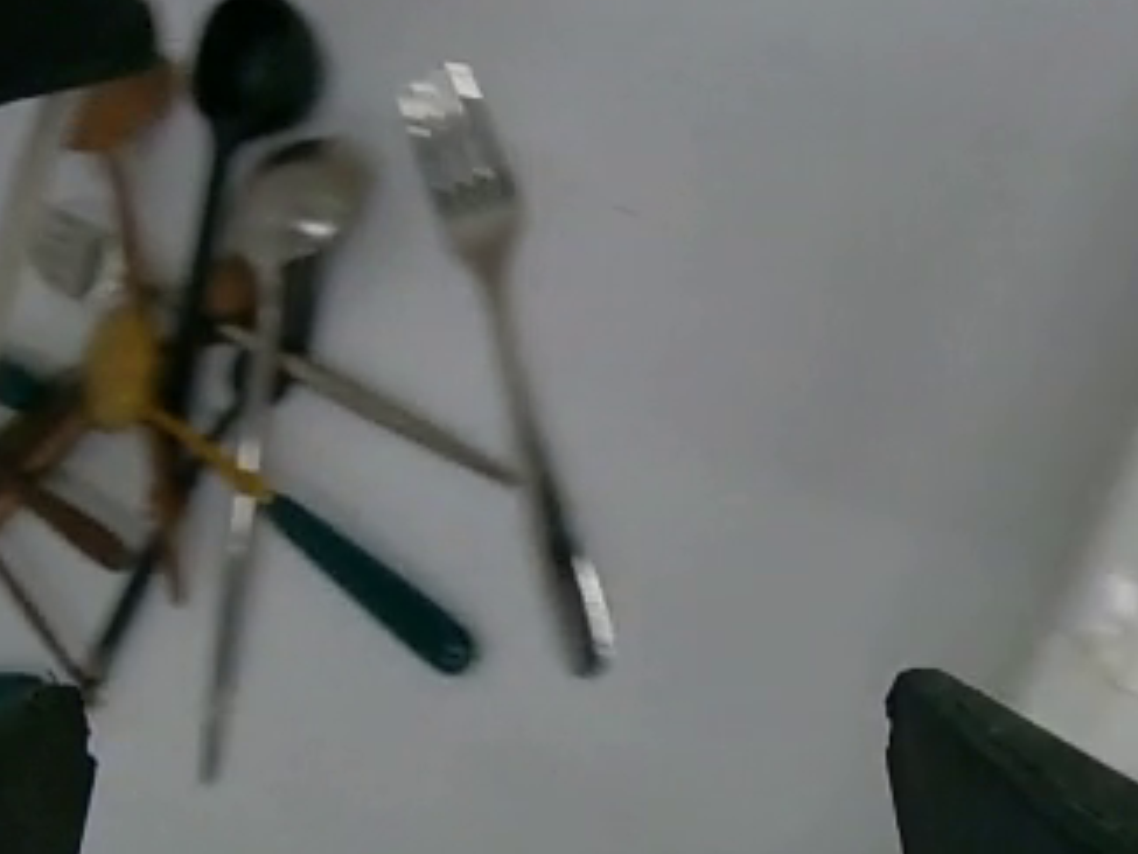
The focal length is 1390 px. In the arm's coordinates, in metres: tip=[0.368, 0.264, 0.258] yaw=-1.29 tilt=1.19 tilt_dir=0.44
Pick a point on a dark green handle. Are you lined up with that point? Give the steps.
Dark green handle: at (400, 603)
Spot straight below the gripper: (846, 839)
Offset right in the image ≈ -0.123 m
Offset up in the image ≈ 0.071 m
Image right, in the arm's axes = (cos(yaw), sin(yaw)) = (cos(-1.29), sin(-1.29)) = (0.277, -0.961)
Image up, in the arm's axes = (-sin(yaw), cos(yaw)) = (0.961, 0.277)
Move = offset right · image right + offset up · image up = -0.123 · (0.277, -0.961) + 0.071 · (0.961, 0.277) = (0.034, 0.138) m
New position = tip + move = (0.368, 0.264) + (0.034, 0.138) = (0.402, 0.402) m
Distance to move = √(0.034² + 0.138²) = 0.142 m
Lined up (within 0.02 m)? 0.142 ≥ 0.02, so no
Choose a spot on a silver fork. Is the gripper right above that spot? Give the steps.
Silver fork: at (446, 117)
Spot straight below the gripper: (846, 839)
Offset right in the image ≈ -0.110 m
Offset up in the image ≈ 0.229 m
Image right, in the arm's axes = (cos(yaw), sin(yaw)) = (cos(-1.29), sin(-1.29)) = (0.277, -0.961)
Image up, in the arm's axes = (-sin(yaw), cos(yaw)) = (0.961, 0.277)
Move = offset right · image right + offset up · image up = -0.110 · (0.277, -0.961) + 0.229 · (0.961, 0.277) = (0.190, 0.169) m
New position = tip + move = (0.368, 0.264) + (0.190, 0.169) = (0.558, 0.433) m
Distance to move = √(0.190² + 0.169²) = 0.254 m
Lined up (within 0.02 m)? 0.254 ≥ 0.02, so no
